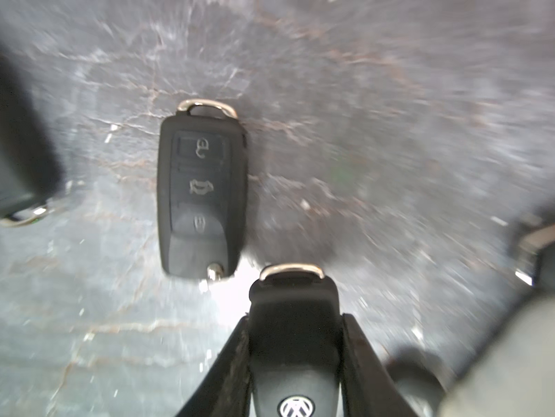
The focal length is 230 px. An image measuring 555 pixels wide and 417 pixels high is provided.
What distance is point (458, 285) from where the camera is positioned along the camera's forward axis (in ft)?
0.381

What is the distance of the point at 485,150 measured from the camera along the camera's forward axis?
0.098m

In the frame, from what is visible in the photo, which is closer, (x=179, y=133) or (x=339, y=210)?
(x=179, y=133)

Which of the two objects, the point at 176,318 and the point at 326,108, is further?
the point at 176,318

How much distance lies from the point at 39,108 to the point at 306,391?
148 millimetres

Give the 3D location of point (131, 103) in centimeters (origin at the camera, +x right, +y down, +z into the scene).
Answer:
(-6.1, -4.1, 10.2)

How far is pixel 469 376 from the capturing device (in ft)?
0.414

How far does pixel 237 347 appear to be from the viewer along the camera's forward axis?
75 millimetres

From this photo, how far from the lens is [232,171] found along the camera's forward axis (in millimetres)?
93

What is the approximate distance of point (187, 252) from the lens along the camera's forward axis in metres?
0.100

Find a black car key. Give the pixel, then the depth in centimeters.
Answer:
[295,325], 7.9 centimeters

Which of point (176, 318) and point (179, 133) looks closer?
point (179, 133)

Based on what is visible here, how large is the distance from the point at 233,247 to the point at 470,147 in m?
0.114

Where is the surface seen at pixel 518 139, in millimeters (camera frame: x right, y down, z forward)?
(110, -29, 96)

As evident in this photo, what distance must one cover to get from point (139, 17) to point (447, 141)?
5.39 inches

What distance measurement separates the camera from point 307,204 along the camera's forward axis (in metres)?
0.109

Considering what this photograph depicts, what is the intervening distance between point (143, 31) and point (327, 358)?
0.132 metres

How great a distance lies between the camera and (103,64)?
98 mm
